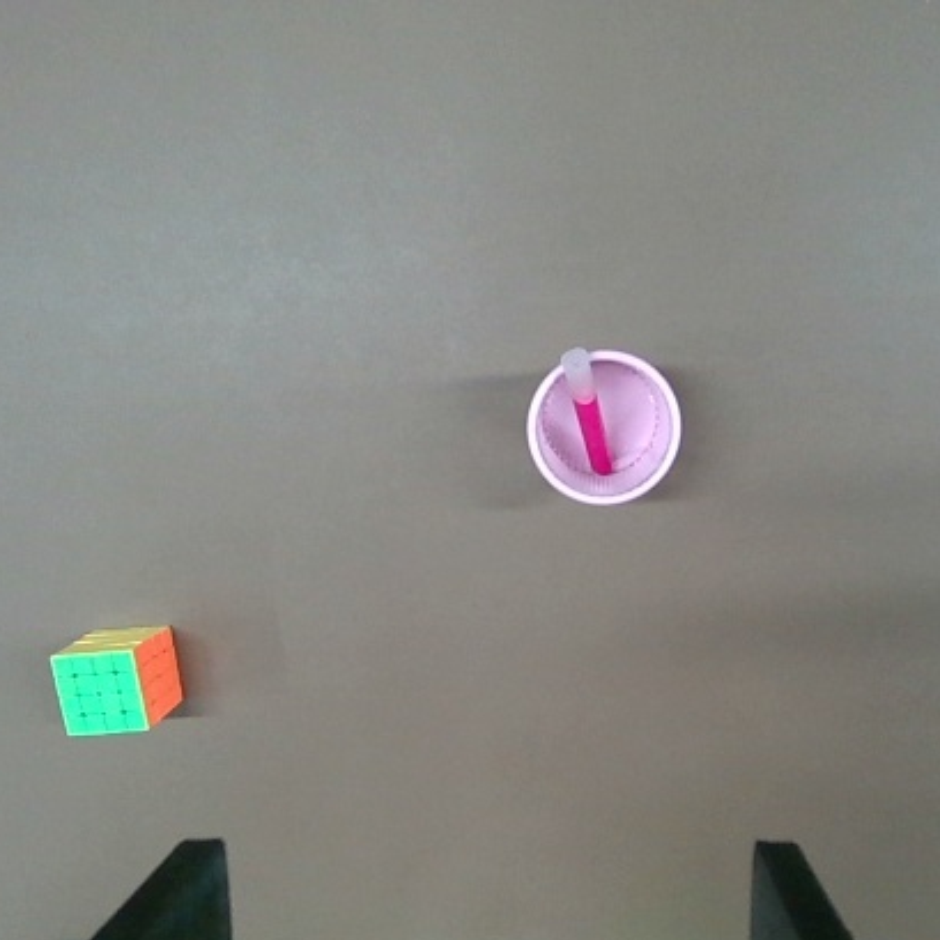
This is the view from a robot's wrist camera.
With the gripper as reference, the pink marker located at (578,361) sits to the right.
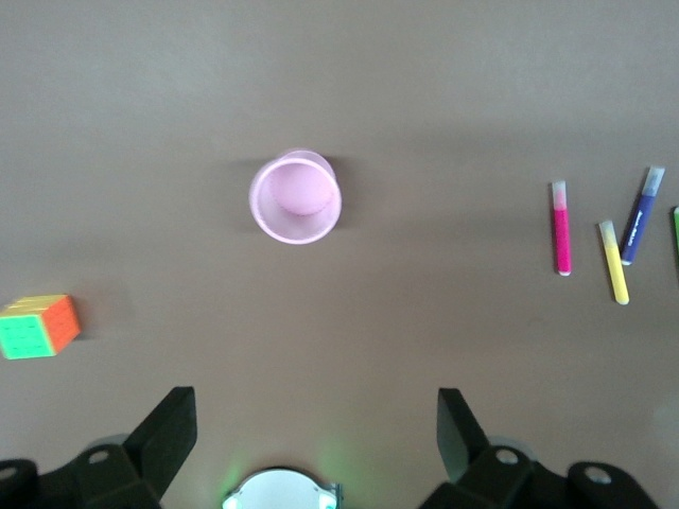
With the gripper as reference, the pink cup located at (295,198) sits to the left.
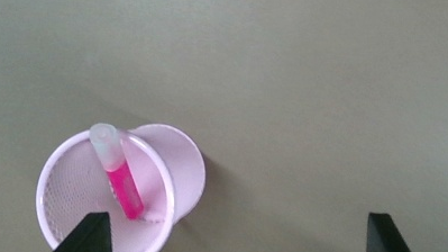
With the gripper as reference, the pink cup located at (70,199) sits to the left.
